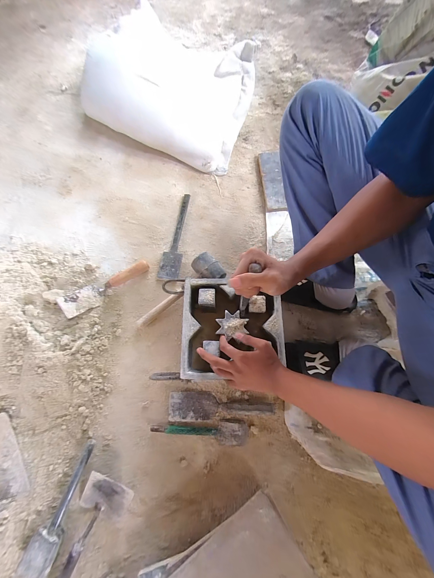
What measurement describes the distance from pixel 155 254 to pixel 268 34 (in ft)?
4.505

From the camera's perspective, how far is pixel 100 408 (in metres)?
0.557

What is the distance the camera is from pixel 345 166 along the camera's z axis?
0.414m

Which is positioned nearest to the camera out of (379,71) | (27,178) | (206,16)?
(379,71)

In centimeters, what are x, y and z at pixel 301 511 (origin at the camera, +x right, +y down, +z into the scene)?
(19.4, 51.2, 47.5)

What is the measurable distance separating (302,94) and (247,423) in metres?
0.748

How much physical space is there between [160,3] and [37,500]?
2.133m

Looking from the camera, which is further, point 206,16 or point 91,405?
point 206,16

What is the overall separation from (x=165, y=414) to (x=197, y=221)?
1.940 feet

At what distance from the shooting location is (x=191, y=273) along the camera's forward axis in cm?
65.1

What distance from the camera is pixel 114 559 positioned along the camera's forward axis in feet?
1.563

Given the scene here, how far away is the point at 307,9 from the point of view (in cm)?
118.0

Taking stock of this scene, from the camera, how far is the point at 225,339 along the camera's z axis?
0.467 meters

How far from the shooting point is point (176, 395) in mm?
549

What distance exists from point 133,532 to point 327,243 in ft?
2.510

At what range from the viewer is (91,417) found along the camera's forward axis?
0.549 meters

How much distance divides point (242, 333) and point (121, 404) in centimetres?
39.6

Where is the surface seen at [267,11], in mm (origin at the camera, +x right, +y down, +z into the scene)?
(302, -1656, 1235)

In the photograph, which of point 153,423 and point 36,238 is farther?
point 36,238

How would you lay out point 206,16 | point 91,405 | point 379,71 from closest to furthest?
point 91,405, point 379,71, point 206,16

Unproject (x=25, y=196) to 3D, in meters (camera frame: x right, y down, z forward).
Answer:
(-0.738, -0.358, 0.798)

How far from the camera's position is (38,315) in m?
0.597

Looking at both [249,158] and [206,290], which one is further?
[249,158]
